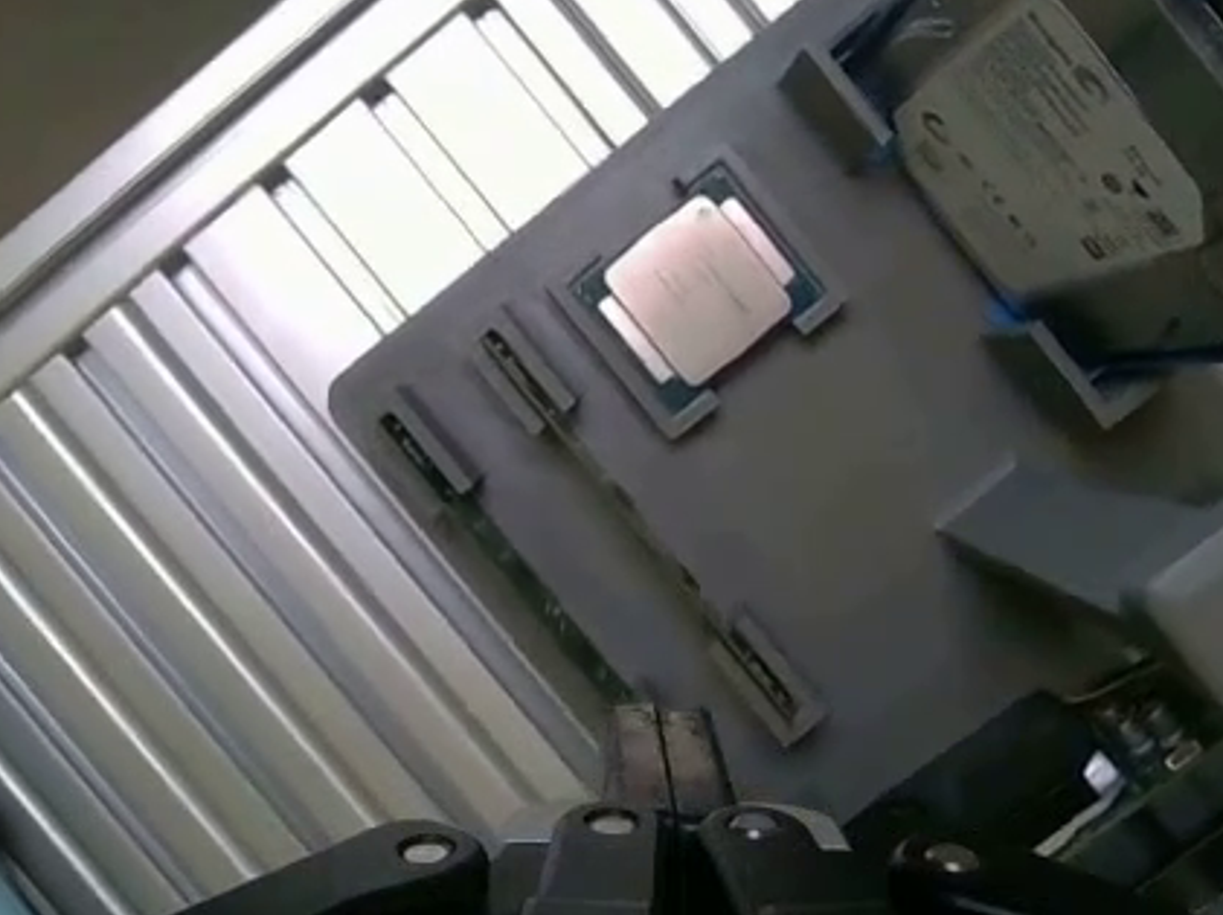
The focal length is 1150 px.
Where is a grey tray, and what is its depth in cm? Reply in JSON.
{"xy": [939, 442], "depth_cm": 33.0}
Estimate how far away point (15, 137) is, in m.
1.192
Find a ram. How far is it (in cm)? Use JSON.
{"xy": [556, 611], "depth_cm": 33.7}
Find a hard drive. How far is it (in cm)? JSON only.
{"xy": [1114, 120], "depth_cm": 21.5}
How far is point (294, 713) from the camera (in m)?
0.347
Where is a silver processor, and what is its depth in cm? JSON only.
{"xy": [684, 283], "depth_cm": 31.6}
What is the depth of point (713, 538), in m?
0.333
